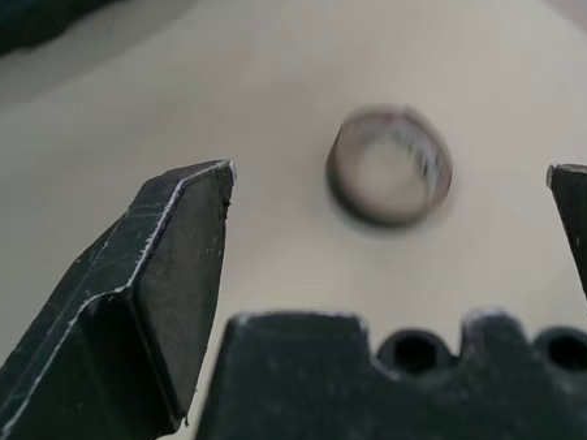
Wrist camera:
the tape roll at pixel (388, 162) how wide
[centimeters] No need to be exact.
5 centimeters
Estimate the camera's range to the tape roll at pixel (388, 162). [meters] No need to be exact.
0.23 meters
